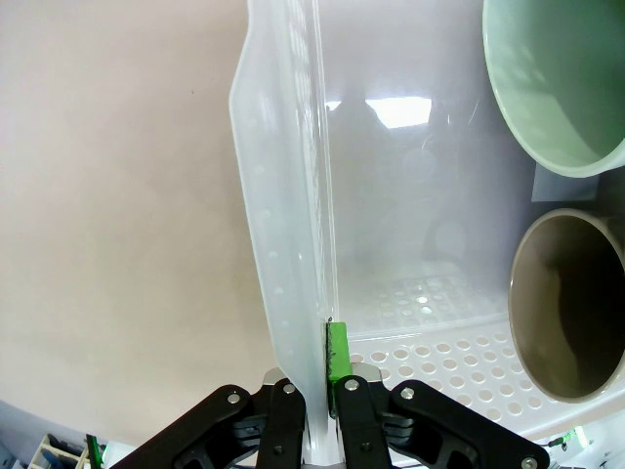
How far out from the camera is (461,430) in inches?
3.02

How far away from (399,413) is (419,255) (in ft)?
0.340

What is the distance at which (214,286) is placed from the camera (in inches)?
7.49

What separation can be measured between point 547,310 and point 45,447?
390.1 cm

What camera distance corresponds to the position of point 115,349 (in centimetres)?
21.9

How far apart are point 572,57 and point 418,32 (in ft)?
0.290

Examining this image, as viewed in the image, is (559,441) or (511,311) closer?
(511,311)

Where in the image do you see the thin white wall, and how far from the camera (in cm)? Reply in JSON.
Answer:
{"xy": [294, 294], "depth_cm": 8.1}

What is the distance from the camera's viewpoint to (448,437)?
3.09 inches

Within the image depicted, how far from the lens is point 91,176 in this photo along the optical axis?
16.1cm

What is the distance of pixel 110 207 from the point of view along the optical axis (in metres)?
0.170

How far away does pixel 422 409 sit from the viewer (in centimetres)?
8.6

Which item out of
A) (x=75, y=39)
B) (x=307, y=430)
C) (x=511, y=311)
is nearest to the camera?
(x=307, y=430)

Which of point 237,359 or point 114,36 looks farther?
point 237,359

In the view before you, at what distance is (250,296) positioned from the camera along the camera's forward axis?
19.3cm

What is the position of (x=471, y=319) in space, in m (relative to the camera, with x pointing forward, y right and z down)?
(0.197, 0.097, 0.049)

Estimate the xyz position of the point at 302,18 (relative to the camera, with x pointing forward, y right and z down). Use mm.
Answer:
(123, -4, -89)

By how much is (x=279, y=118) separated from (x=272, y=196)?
0.017 metres
